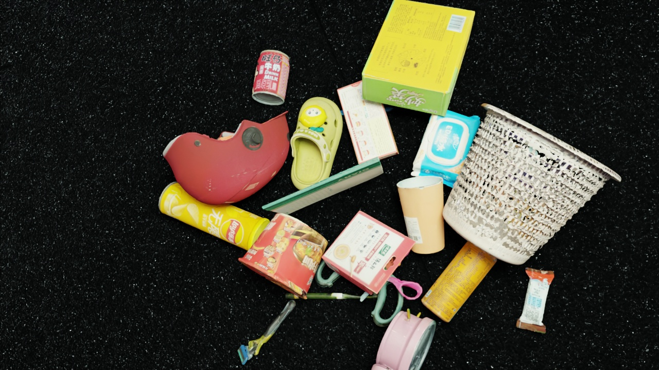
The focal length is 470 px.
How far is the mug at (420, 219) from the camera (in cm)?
81.6
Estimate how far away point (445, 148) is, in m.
0.822
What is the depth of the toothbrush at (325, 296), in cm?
86.5
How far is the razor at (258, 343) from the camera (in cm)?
87.2
